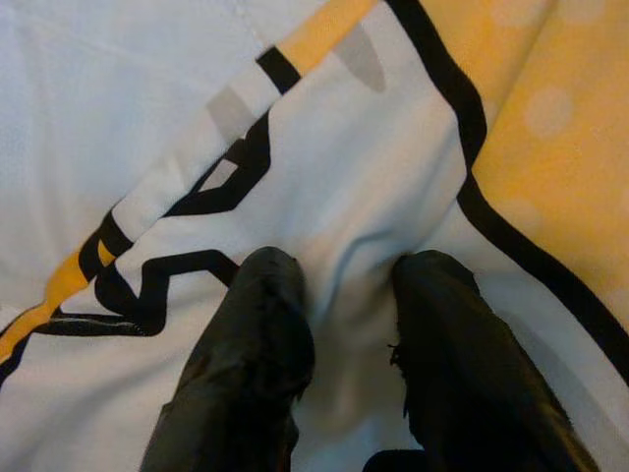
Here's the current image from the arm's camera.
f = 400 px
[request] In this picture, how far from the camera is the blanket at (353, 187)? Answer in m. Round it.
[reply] 0.09
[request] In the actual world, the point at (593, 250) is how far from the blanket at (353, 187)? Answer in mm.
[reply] 56
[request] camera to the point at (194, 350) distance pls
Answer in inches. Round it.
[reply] 3
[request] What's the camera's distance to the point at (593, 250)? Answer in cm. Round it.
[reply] 9
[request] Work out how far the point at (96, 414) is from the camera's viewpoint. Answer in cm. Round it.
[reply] 11
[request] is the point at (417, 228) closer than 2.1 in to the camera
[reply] Nope
